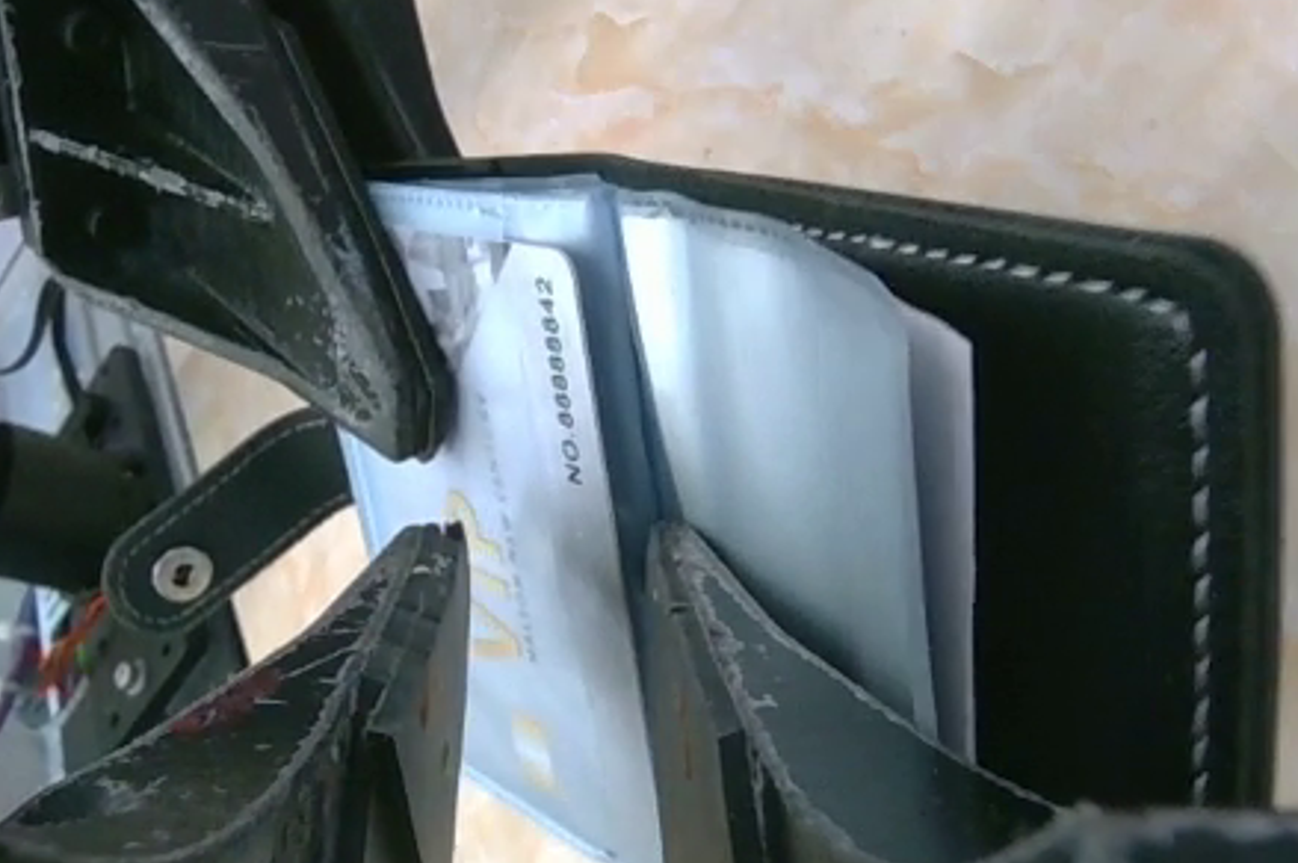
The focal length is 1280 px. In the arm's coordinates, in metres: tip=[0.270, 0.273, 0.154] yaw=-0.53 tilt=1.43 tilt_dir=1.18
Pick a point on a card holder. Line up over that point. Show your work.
Card holder: pixel (1119, 320)
Spot straight below the gripper: (569, 558)
Error right in the image ≈ 0.069 m
Error up in the image ≈ 0.002 m
Image right, in the arm's axes = (cos(yaw), sin(yaw)) = (cos(-0.53), sin(-0.53)) = (0.863, -0.506)
Image up, in the arm's axes = (-sin(yaw), cos(yaw)) = (0.506, 0.863)
Move = error right * image right + error up * image up = 0.069 * (0.863, -0.506) + 0.002 * (0.506, 0.863) = (0.061, -0.033) m
Target = tip + move = (0.270, 0.273) + (0.061, -0.033) = (0.331, 0.240) m
Distance to move = sqrt(0.061^2 + (-0.033)^2) = 0.069 m
Lined up to begin with (within 0.02 m)? 0.069 >= 0.02, so no
